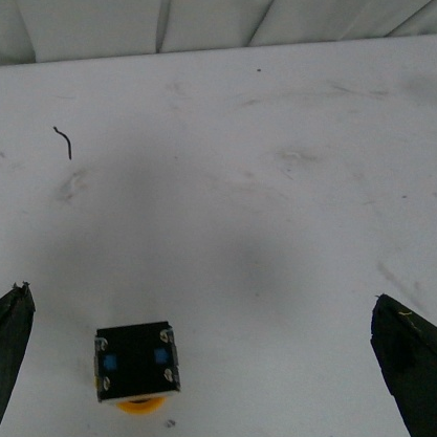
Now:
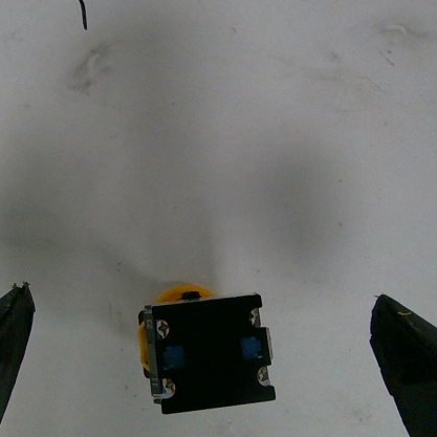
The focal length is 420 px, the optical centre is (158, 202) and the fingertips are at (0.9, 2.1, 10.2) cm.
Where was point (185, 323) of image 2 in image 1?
[118, 339]
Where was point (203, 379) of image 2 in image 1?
[128, 378]
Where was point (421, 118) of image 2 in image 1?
[315, 216]
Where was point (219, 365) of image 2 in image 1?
[139, 367]
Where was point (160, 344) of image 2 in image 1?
[101, 354]
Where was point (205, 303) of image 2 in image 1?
[133, 326]
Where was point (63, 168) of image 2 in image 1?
[49, 256]
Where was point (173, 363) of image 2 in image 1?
[109, 366]
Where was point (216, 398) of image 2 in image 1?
[137, 390]
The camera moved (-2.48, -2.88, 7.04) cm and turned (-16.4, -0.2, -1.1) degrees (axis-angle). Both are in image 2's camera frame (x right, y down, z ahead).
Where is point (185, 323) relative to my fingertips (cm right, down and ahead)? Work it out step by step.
Same point in image 1: (118, 339)
Lens distortion: small
Without the rotation = (118, 339) rotated by (16.4, 0.2, 1.1) degrees = (120, 213)
Parallax in y = 213 - 323 = -110 px
Pixels from centre = 213 - 202 = 11 px
Depth = (focal length · move down - pixels from centre · move ahead) / parallax = (420 · (-2.88) - 11 · 7.04) / (-110) = (-1209.6 - 77.44) / (-110) = -1287.04 / (-110) = 11.7 cm
Right of the camera = (x - centre x) · depth / focal length = (185 - 158) · 11.7 / 420 = 0.8 cm
Down from the camera = (y - centre y) · depth / focal length = (323 - 202) · 11.7 / 420 = 3.4 cm
Offset = (right, down, depth) - fingertips = (0.8, 3.4, 11.7) - (0.9, 2.1, 10.2) = (-0.1, 1.3, 1.5) cm
Between the fingers? no
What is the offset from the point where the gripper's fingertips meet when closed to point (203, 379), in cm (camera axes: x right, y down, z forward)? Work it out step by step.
Same point in image 1: (128, 378)
Lens distortion: small
Without the rotation = (128, 378) rotated by (16.4, 0.2, 1.1) degrees = (130, 248)
Parallax in y = 248 - 379 = -131 px
Pixels from centre = 248 - 202 = 46 px
Depth = (focal length · move down - pixels from centre · move ahead) / parallax = (420 · (-2.88) - 46 · 7.04) / (-131) = (-1209.6 - 323.84) / (-131) = -1533.44 / (-131) = 11.7 cm
Right of the camera = (x - centre x) · depth / focal length = (203 - 158) · 11.7 / 420 = 1.3 cm
Down from the camera = (y - centre y) · depth / focal length = (379 - 202) · 11.7 / 420 = 4.9 cm
Offset = (right, down, depth) - fingertips = (1.3, 4.9, 11.7) - (0.9, 2.1, 10.2) = (0.4, 2.8, 1.5) cm
Between the fingers? no
